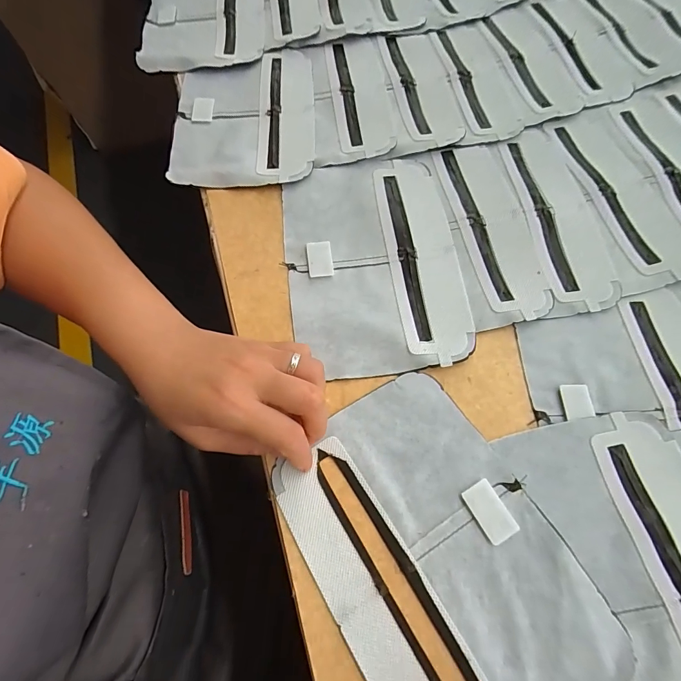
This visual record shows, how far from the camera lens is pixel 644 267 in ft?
0.923

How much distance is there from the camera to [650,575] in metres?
0.207

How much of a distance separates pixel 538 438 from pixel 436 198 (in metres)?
0.199

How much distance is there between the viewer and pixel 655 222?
0.295 metres

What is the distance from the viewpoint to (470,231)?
0.972 ft

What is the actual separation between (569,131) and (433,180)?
0.144m

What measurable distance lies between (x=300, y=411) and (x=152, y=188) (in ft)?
4.603

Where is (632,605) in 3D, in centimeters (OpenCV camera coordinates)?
(16.1, 14.6, 20.3)

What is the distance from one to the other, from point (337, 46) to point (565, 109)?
235 millimetres

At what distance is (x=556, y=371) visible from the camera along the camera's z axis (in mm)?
256

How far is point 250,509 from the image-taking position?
16.17 inches

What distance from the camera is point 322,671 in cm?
19.4

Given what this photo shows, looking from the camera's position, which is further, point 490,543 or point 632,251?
point 632,251

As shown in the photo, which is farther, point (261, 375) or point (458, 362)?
point (458, 362)

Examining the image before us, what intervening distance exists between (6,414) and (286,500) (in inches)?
5.77

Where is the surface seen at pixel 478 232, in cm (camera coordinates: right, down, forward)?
(11.1, -8.7, 29.5)

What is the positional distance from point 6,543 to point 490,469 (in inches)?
9.79

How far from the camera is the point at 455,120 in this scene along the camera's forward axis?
0.336 meters

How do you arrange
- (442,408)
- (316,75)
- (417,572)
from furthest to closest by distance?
(316,75) → (442,408) → (417,572)

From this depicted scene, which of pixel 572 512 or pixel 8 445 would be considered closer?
pixel 8 445

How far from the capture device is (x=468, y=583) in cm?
20.9

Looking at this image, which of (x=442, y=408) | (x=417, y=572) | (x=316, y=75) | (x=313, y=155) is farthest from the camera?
(x=316, y=75)

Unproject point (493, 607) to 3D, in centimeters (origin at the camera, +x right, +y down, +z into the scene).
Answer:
(8.5, 14.8, 20.5)
